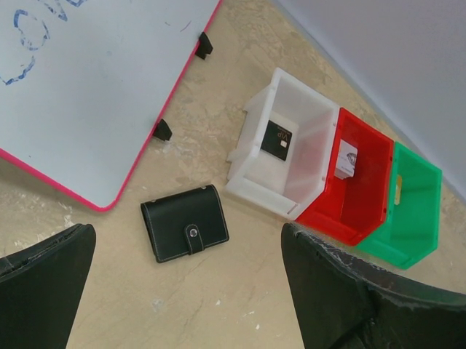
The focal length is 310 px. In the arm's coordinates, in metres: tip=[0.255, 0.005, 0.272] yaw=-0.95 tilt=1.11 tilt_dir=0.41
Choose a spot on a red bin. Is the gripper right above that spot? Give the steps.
Red bin: at (346, 212)
Where the gripper would land: (111, 244)
Gap right in the image ≈ 0.374 m
Gap up in the image ≈ 0.054 m
Image right, in the arm's axes = (cos(yaw), sin(yaw)) = (cos(-0.95), sin(-0.95)) = (0.582, -0.813)
Image up, in the arm's axes = (-sin(yaw), cos(yaw)) = (0.813, 0.582)
Move = gap right * image right + gap up * image up = 0.374 * (0.582, -0.813) + 0.054 * (0.813, 0.582) = (0.262, -0.273) m
Goal = tip + move = (0.255, 0.005) + (0.262, -0.273) = (0.517, -0.268) m
Distance to move = sqrt(0.262^2 + (-0.273)^2) = 0.378 m
Lined up (within 0.02 m)? 0.378 >= 0.02, so no
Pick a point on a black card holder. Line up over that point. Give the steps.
Black card holder: at (183, 216)
Where the gripper would land: (111, 244)
Gap right in the image ≈ 0.085 m
Gap up in the image ≈ 0.035 m
Image right, in the arm's axes = (cos(yaw), sin(yaw)) = (cos(-0.95), sin(-0.95)) = (0.582, -0.813)
Image up, in the arm's axes = (-sin(yaw), cos(yaw)) = (0.813, 0.582)
Move = gap right * image right + gap up * image up = 0.085 * (0.582, -0.813) + 0.035 * (0.813, 0.582) = (0.078, -0.049) m
Goal = tip + move = (0.255, 0.005) + (0.078, -0.049) = (0.333, -0.044) m
Distance to move = sqrt(0.078^2 + (-0.049)^2) = 0.092 m
Lined up before the move (within 0.02 m)? 0.092 >= 0.02, so no
